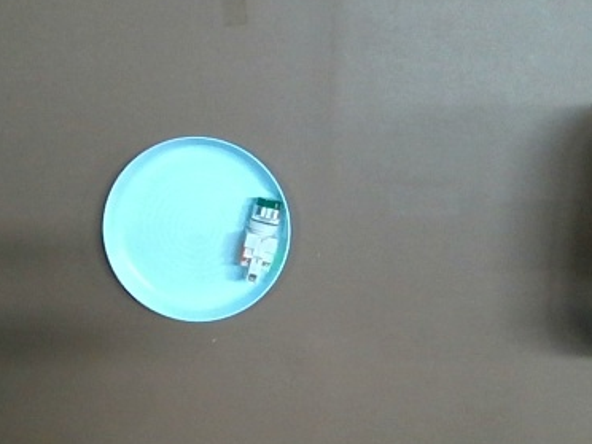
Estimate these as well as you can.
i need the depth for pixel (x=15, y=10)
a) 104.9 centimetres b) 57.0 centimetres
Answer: b
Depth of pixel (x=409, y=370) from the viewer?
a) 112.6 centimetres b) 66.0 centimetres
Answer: b
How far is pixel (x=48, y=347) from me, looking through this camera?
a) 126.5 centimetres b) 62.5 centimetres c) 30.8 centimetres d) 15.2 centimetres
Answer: b
